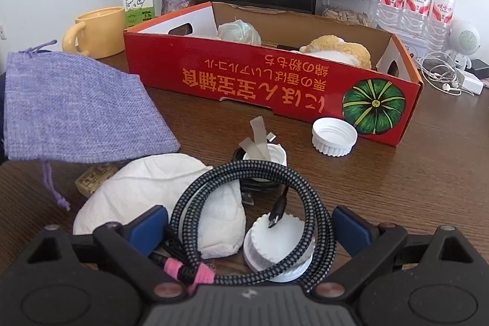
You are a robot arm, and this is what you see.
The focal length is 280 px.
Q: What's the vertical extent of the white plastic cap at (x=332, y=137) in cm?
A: 1.7
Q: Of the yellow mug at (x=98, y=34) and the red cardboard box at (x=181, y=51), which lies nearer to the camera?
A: red cardboard box
